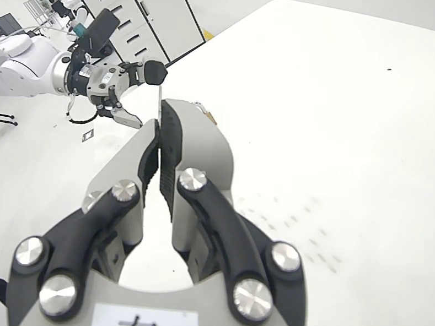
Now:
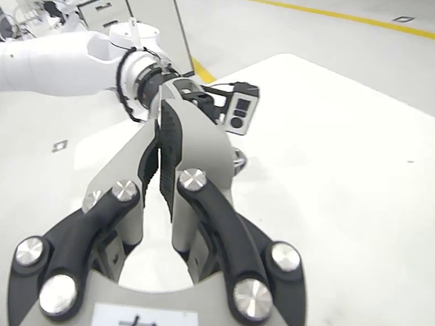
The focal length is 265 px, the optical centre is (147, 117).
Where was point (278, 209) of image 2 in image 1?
[261, 131]
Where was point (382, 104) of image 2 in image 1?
[361, 25]
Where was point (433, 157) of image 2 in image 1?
[404, 61]
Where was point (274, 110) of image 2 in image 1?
[261, 51]
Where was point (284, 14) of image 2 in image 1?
out of view
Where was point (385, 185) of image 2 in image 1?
[357, 93]
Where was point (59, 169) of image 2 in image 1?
[90, 157]
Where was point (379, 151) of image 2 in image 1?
[354, 66]
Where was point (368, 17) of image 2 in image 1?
out of view
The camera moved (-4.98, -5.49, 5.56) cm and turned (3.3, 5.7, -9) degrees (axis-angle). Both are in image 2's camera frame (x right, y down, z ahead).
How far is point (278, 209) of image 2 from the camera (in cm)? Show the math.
Same point in image 1: (261, 131)
Lens distortion: small
Without the rotation = (261, 131) rotated by (-3.3, -5.7, 9) degrees = (227, 161)
Disparity in x = 227 − 278 = -51 px
Pixels from centre = 227 − 147 = 80 px
Depth = (focal length × move right − pixels from centre × move ahead) ÷ disparity = (265 × (-4.98) − 80 × 5.56) ÷ (-51) = (-1319.7 − 444.8) ÷ (-51) = -1764.5 ÷ (-51) = 34.6 cm
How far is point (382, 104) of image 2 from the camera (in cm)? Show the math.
Same point in image 1: (361, 25)
Lens distortion: too large to triangulate
Estimated depth ≈ 41.5 cm
